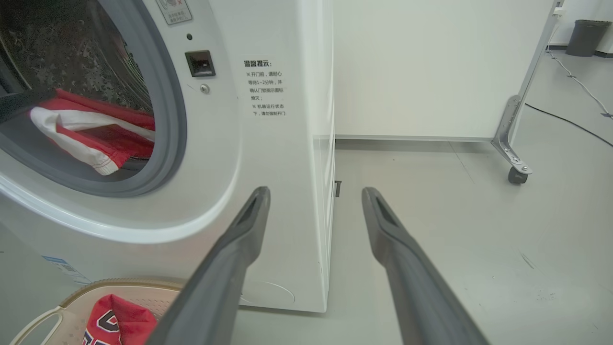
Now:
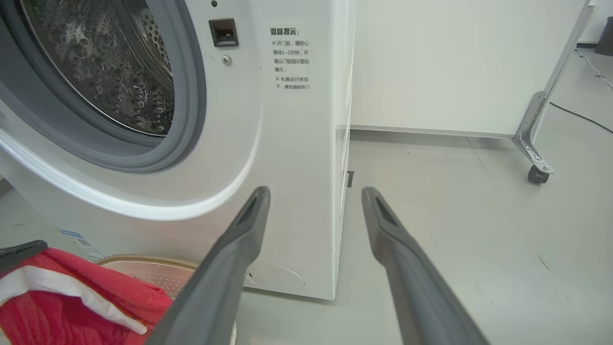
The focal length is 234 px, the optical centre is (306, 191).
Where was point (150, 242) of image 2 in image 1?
[137, 265]
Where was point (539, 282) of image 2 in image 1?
[523, 281]
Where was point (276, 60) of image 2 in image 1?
[251, 89]
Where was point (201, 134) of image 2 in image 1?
[183, 158]
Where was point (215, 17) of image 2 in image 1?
[191, 50]
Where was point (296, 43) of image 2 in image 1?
[269, 74]
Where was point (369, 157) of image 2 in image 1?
[355, 166]
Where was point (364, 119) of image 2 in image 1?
[347, 128]
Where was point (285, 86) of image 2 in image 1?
[262, 113]
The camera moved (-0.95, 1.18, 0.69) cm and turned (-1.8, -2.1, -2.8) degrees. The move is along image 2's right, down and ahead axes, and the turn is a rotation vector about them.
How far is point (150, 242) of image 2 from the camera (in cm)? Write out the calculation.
In image 1: (137, 265)
Lens distortion: small
Corrected for the turn = (137, 265) rotated by (1.8, 2.1, 2.8) degrees = (148, 247)
Parallax in y = 247 − 242 = 5 px, too small to triangulate
Depth ≈ 39.9 cm
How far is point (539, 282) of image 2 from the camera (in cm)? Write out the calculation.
In image 1: (523, 281)
Lens distortion: too large to triangulate
Depth ≈ 45.2 cm
